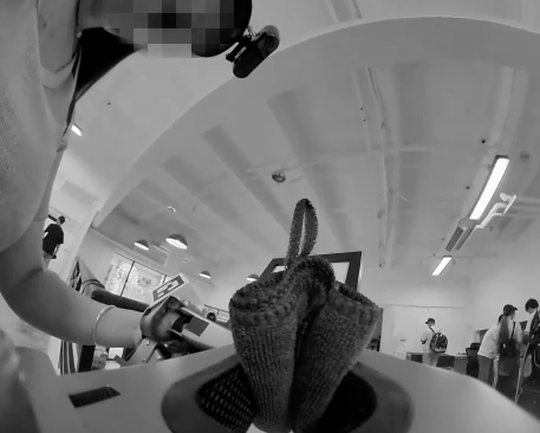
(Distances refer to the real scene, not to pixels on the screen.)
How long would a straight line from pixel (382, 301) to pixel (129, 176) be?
Around 718 cm.
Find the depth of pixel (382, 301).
Around 491 cm.
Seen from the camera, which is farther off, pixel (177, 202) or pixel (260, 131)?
Pixel (177, 202).
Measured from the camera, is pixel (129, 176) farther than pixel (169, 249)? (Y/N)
N.
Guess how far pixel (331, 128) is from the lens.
Around 245 cm.
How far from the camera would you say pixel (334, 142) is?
Around 263 cm.
